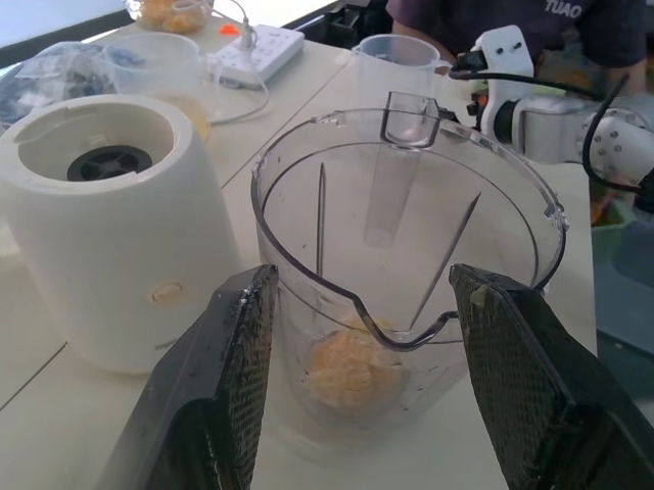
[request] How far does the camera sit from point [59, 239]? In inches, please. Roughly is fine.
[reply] 8
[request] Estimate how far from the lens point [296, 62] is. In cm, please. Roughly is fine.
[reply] 66
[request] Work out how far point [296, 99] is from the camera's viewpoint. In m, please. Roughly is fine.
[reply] 0.57
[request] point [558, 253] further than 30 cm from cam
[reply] no
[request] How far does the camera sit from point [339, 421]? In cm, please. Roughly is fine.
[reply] 27
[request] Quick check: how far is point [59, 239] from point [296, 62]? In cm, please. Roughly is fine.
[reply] 55
